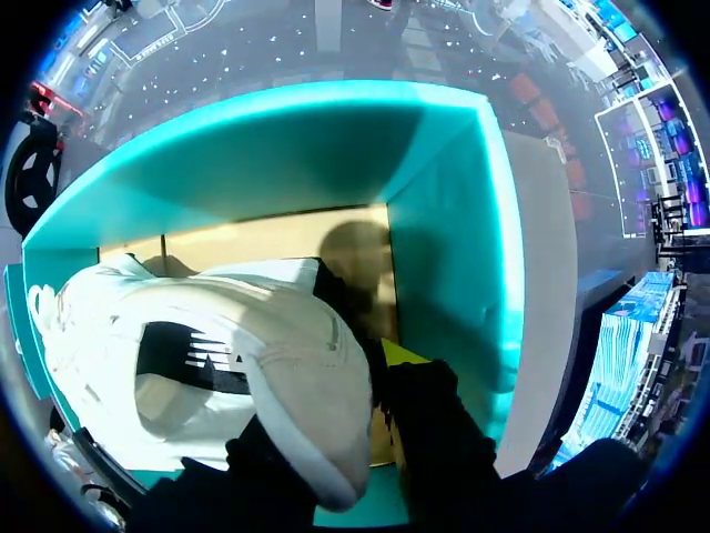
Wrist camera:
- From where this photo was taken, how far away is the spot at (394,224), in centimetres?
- about 17.4 cm
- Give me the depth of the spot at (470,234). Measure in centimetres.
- about 7.5 cm
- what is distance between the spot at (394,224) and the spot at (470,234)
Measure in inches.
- about 4.0 in
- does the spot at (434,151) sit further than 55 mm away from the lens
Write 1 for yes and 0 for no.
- 1
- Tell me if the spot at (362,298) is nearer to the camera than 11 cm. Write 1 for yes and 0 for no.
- 0
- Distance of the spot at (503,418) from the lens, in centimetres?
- about 6.0 cm
